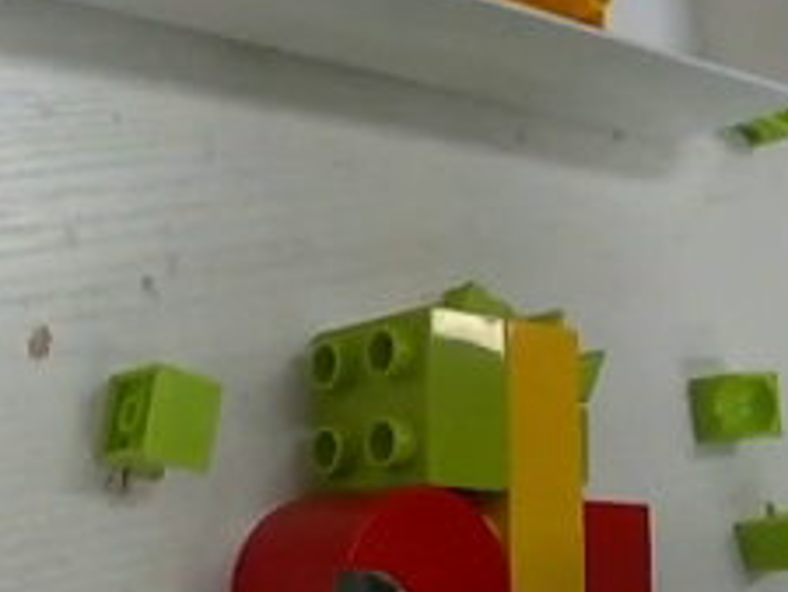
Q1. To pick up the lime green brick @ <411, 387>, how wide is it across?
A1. Around 0.035 m.

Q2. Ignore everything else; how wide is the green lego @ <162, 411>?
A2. Around 0.019 m.

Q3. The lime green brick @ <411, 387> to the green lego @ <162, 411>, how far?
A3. Around 0.046 m.

